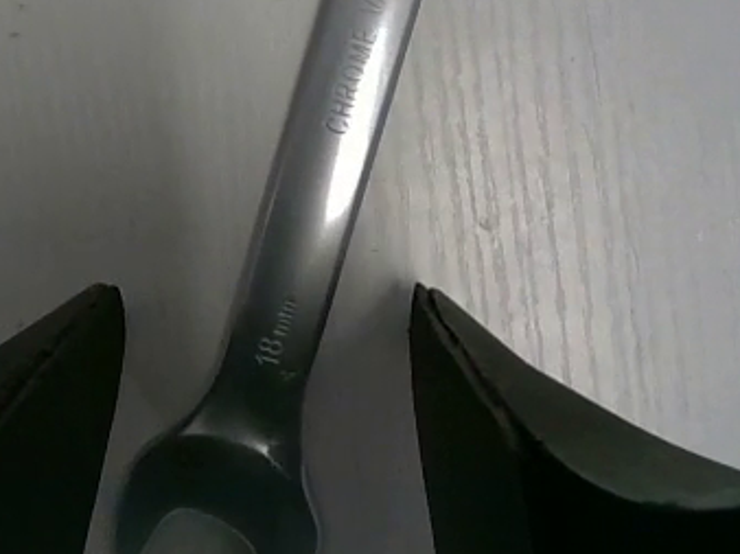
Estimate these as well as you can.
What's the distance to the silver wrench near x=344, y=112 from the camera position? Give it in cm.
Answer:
The depth is 14.2 cm.
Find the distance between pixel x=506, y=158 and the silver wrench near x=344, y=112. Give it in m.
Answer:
Looks like 0.030 m.
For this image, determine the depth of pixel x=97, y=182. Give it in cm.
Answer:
It's roughly 14.3 cm from the lens.
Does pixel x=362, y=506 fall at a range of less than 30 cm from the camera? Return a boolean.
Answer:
True
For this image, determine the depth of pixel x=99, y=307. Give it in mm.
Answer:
About 134 mm.
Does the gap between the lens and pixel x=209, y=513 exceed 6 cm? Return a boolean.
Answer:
True
